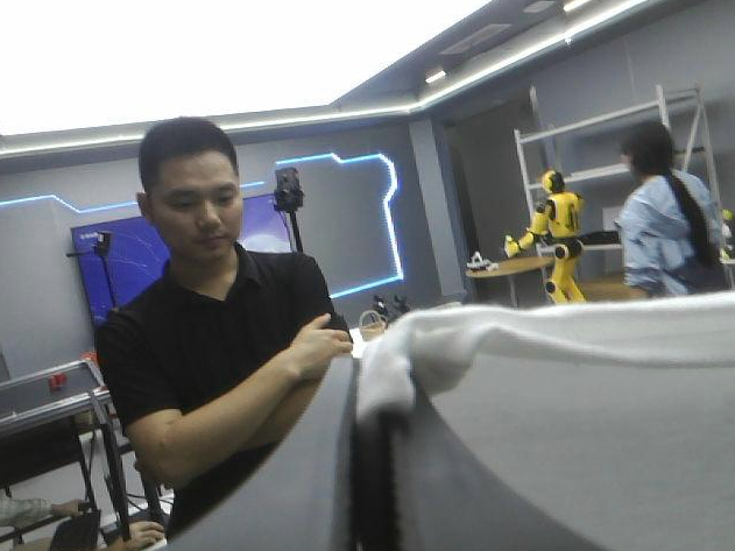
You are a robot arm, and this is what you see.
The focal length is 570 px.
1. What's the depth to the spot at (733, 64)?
3.95m
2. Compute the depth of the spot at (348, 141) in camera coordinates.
5.83m
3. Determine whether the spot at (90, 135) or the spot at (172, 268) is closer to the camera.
The spot at (172, 268)
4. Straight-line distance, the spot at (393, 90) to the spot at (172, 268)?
4.96m
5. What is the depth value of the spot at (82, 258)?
4.81m
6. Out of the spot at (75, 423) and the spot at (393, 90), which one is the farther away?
The spot at (393, 90)
